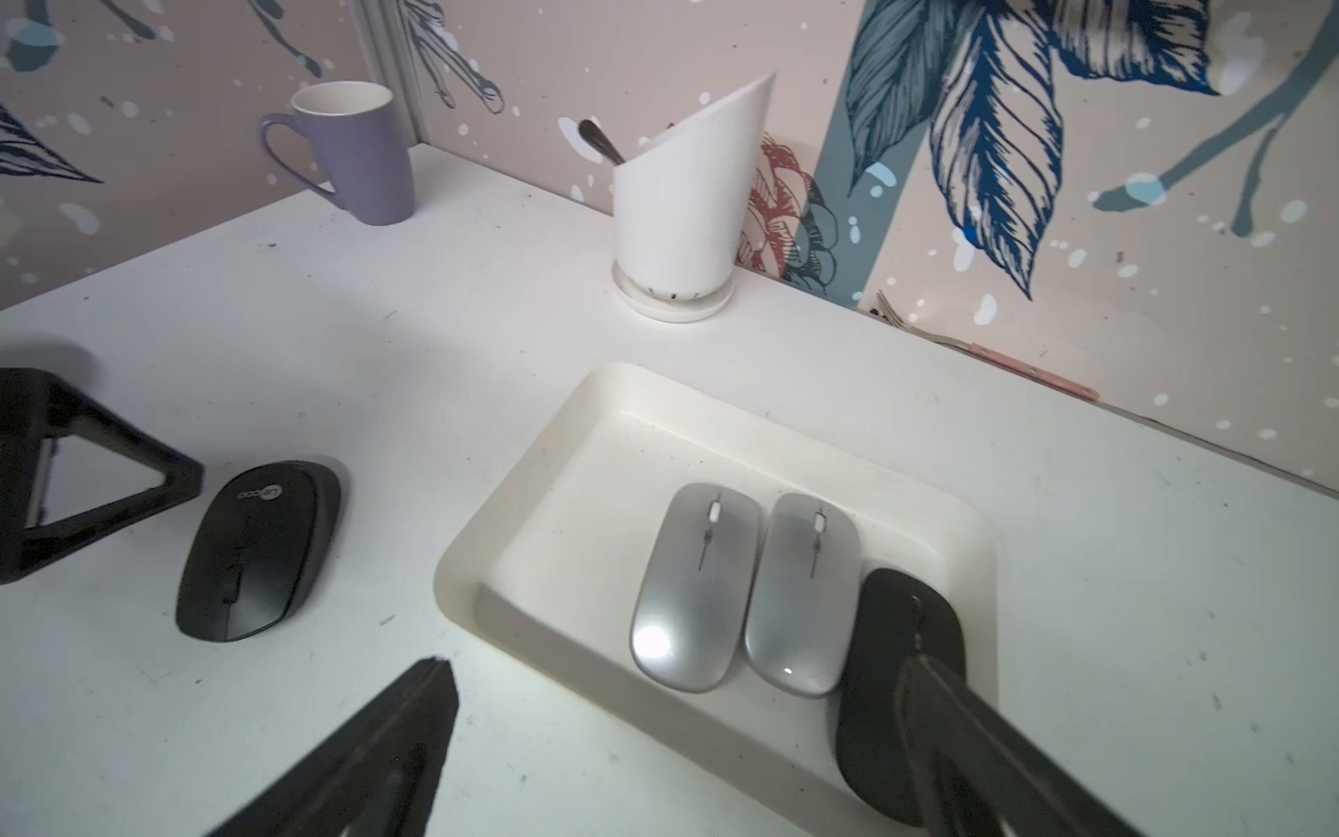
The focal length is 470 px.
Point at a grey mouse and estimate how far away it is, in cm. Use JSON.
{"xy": [699, 568], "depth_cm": 27.0}
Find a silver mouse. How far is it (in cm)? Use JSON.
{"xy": [806, 585], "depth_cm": 26.2}
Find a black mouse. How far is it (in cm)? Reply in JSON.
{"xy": [262, 538], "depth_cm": 24.5}
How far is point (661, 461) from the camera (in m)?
0.335
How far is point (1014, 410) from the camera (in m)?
0.413
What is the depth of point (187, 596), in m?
0.232
